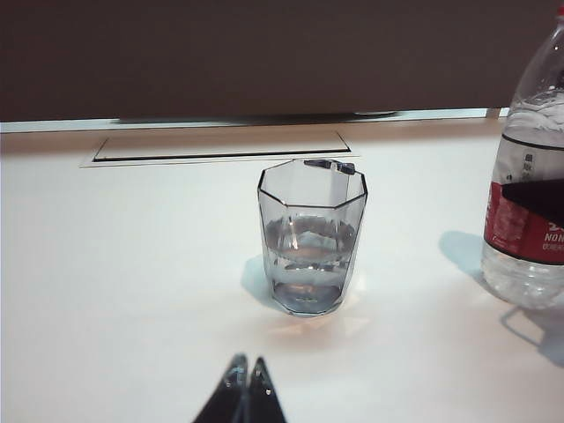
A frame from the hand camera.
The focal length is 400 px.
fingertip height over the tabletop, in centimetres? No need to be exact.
15
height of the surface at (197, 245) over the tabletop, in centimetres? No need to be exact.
0
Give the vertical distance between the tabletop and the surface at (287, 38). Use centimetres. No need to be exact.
15
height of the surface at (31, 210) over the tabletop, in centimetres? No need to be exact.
0
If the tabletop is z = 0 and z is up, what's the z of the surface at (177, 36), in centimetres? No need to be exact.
15
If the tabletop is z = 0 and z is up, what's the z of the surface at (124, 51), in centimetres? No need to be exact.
13
